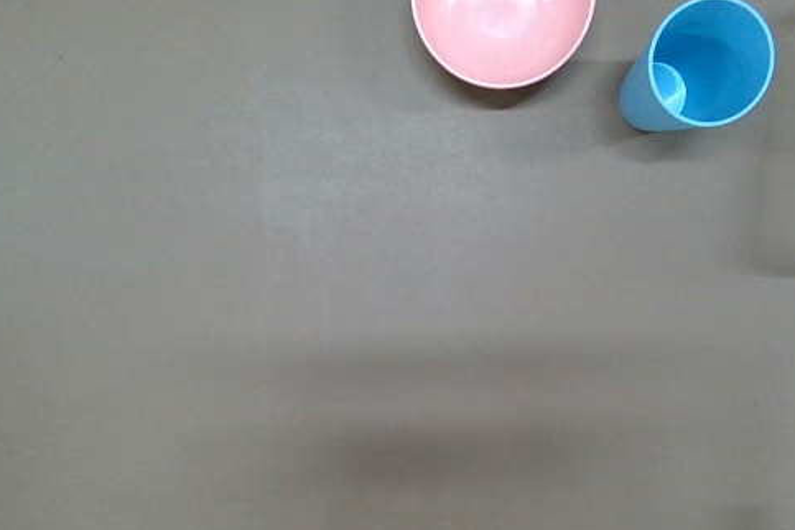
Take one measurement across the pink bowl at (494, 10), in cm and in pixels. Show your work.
Real size ~ 13.5 cm
Edge pixels: (413, 10), (593, 10)
Size in the image = 593 - 413 = 180 px
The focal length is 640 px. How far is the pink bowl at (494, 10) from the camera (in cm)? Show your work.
Depth = focal length * real size / size in the image = 640 * 13.5 / 180 = 48.0 cm
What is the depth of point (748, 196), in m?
0.535
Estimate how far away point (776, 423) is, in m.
0.560
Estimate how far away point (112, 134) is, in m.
0.536
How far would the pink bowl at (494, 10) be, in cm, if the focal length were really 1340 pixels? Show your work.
Depth = focal length * real size / size in the image = 1340 * 13.5 / 180 = 100.5 cm
